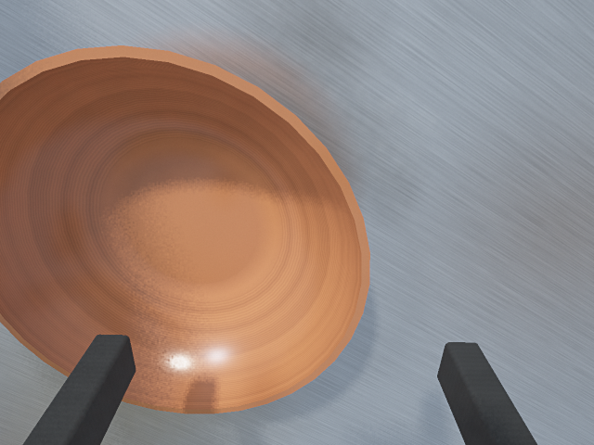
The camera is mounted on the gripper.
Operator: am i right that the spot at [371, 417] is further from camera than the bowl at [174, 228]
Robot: Yes.
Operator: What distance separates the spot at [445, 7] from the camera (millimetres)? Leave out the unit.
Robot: 133
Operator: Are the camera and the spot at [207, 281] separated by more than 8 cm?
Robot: Yes.
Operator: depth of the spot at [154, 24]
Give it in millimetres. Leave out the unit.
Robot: 142
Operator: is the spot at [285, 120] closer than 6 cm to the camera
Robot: No.
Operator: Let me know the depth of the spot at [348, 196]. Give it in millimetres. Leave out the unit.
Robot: 123
